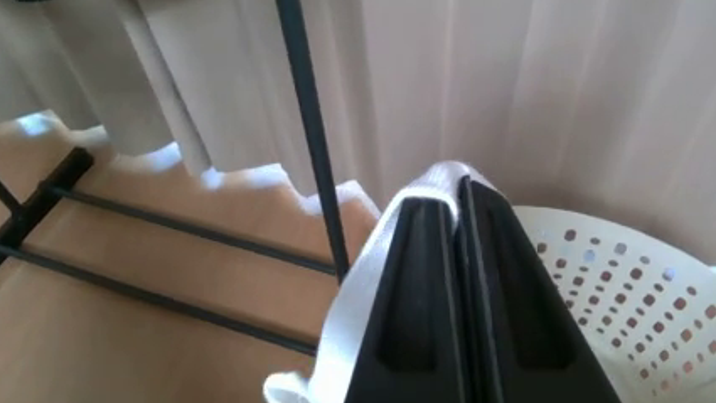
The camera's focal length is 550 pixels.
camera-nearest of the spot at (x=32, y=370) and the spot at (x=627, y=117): The spot at (x=627, y=117).
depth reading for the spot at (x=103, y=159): 134 centimetres.
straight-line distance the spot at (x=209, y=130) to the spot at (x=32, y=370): 53 centimetres.
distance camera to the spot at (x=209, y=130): 113 centimetres.
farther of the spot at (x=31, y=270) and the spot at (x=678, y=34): The spot at (x=31, y=270).
